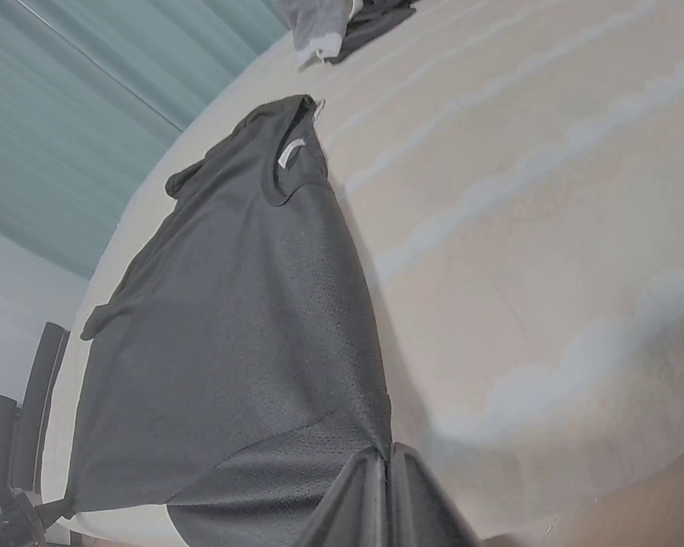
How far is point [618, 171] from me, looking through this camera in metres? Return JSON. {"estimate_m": 0.085}
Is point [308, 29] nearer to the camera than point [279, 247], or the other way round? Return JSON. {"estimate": "point [279, 247]"}
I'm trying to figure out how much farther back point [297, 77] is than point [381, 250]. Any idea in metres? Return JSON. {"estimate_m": 0.287}
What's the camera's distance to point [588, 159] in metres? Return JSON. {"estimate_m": 0.095}
